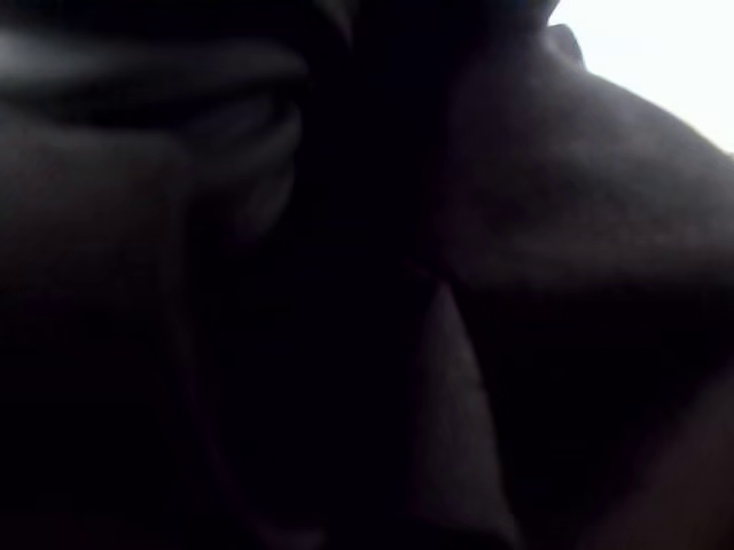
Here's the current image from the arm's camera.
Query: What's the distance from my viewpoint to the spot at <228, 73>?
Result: The depth is 0.046 meters.
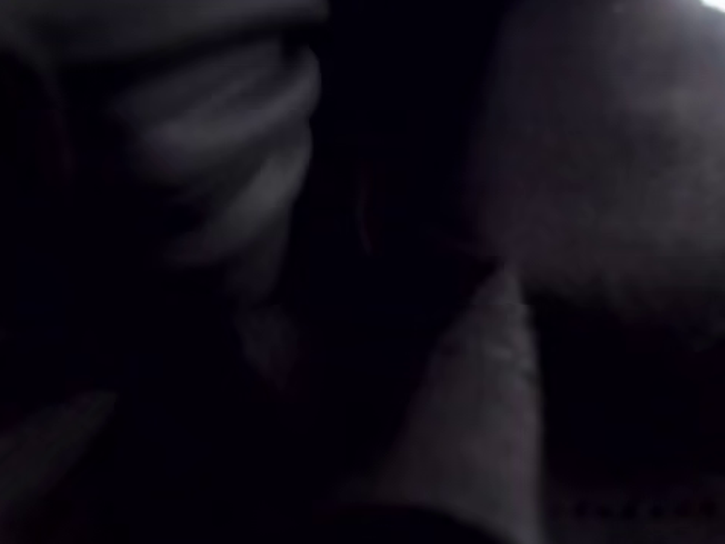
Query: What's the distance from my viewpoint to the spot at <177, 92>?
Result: The depth is 0.067 meters.
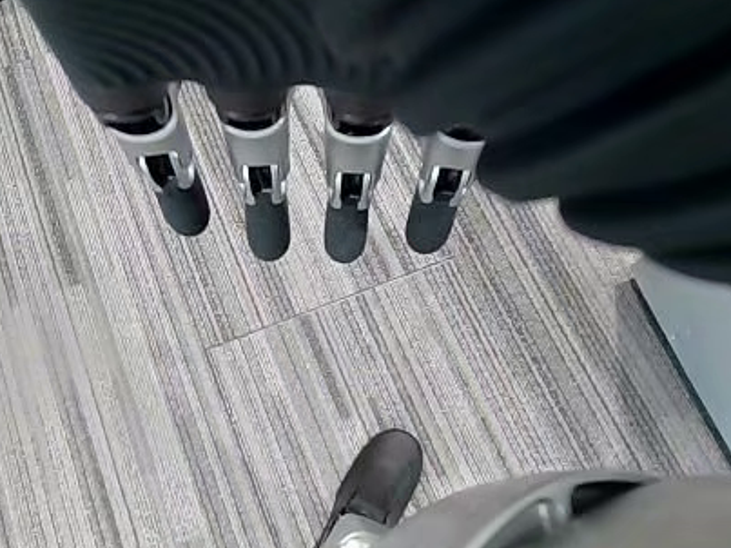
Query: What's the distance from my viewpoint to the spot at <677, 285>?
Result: The depth is 0.539 meters.
